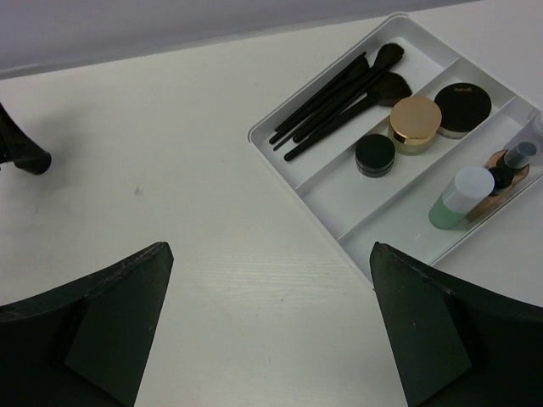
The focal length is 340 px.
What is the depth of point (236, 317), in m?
0.412
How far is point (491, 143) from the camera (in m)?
0.392
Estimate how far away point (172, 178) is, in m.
0.495
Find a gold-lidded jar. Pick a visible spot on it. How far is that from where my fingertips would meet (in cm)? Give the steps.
Where the fingertips would meet: pixel (268, 249), depth ≈ 14.9 cm
Gold-lidded jar: pixel (416, 116), depth ≈ 37.9 cm
Ahead = object depth − fingertip depth = 37.9 − 14.9 = 23.0 cm
Right of the fingertips ≈ 16.8 cm
Down from the fingertips ≈ -11.8 cm
Total distance = √(ahead² + right² + down²) = √(23.0² + 16.8² + (-11.8)²) = 30.8 cm
